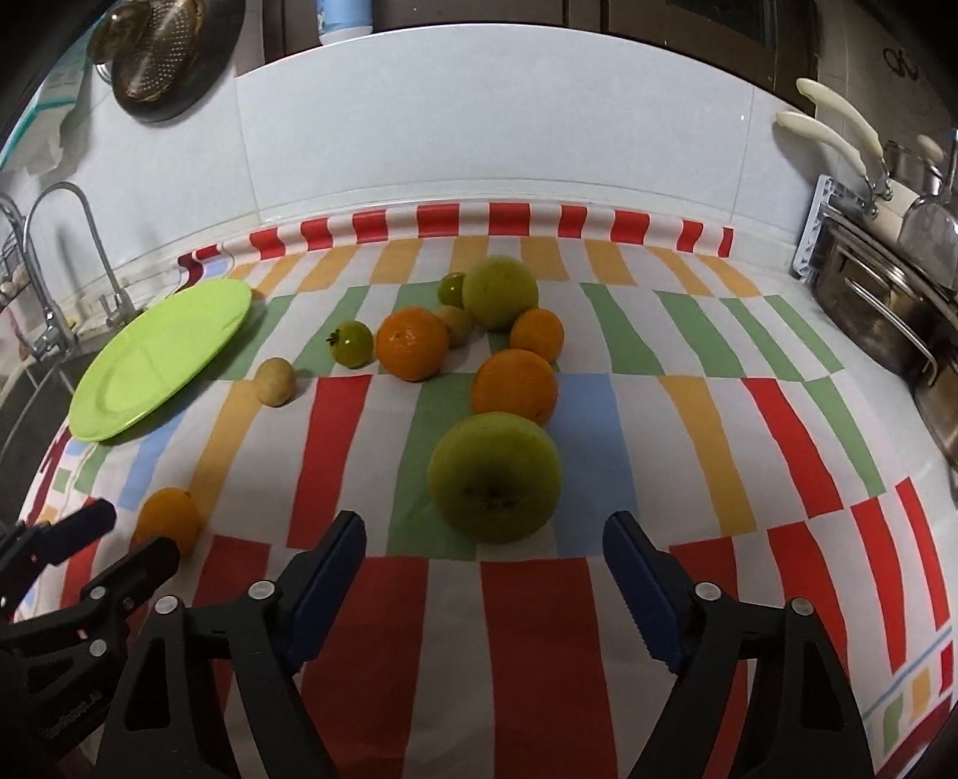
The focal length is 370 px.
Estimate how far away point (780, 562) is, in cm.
12.3
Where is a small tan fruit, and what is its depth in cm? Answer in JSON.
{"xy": [274, 382], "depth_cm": 18.5}
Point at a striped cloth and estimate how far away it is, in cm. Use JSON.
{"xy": [706, 412], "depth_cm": 19.0}
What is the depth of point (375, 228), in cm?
35.1
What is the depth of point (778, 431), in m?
0.177
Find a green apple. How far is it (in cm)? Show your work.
Location: (494, 474)
Edge pixels: (427, 477), (561, 477)
Size in the image = 561 - 427 = 134 px
True size: about 4.6 cm
Distance from the camera = focal length * true size / size in the image = 370 * 4.6 / 134 = 12.7 cm
